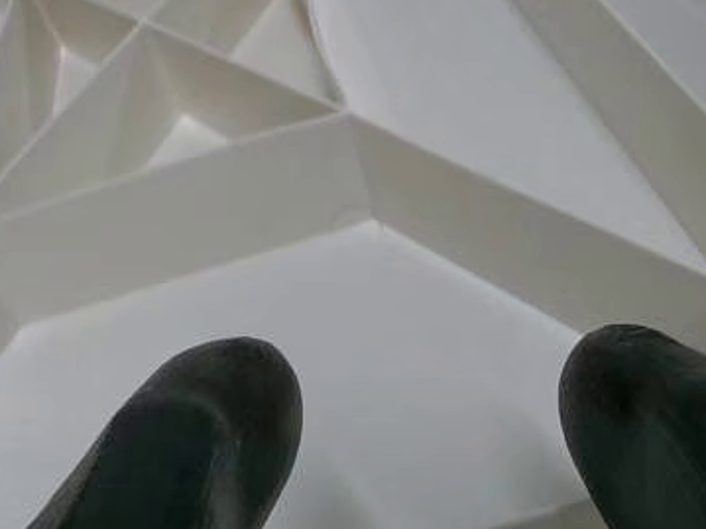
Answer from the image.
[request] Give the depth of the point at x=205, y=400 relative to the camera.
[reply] 3.0 in
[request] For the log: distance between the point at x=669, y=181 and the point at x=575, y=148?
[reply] 1.1 in
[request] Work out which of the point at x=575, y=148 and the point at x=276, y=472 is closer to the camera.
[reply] The point at x=276, y=472
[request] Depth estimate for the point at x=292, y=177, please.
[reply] 7.3 in
